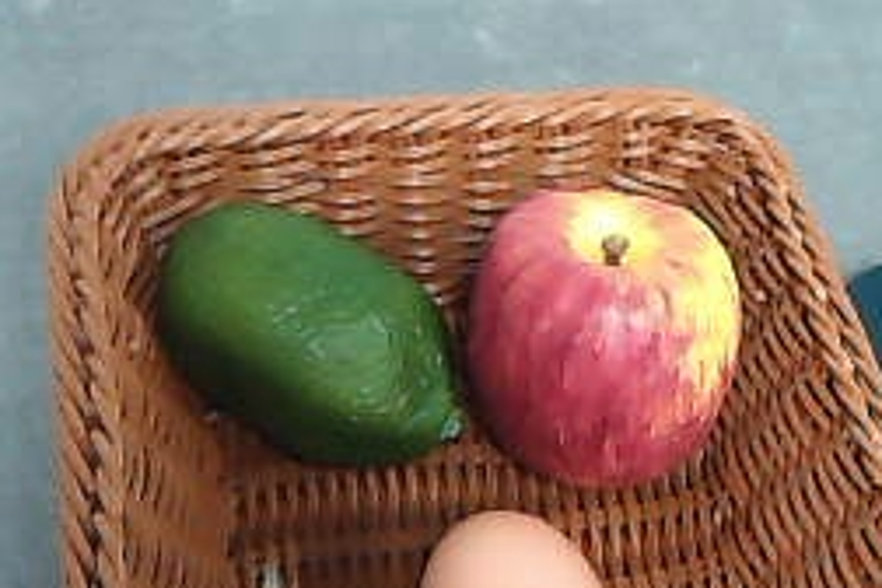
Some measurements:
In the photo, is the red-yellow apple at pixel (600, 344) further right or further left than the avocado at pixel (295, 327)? right
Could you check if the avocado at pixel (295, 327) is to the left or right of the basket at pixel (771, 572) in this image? left
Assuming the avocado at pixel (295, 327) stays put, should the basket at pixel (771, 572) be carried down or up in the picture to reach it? up
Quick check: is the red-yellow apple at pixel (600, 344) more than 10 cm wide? no
